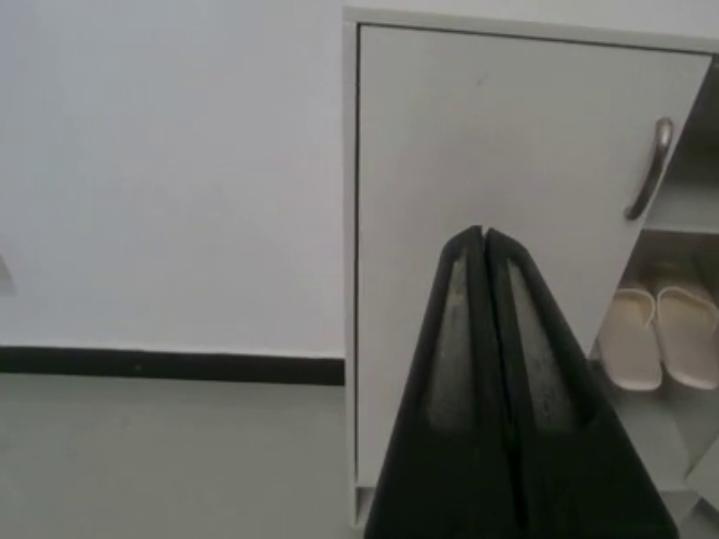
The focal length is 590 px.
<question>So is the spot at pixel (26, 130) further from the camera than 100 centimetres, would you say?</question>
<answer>No.</answer>
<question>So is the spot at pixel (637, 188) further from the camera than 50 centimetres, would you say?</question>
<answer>No.</answer>
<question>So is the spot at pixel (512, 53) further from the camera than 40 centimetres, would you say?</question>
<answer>No.</answer>
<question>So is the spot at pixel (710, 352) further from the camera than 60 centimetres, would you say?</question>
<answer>No.</answer>
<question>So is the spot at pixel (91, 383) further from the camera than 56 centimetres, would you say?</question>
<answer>Yes.</answer>
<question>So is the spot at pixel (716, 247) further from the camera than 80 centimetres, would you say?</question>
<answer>No.</answer>
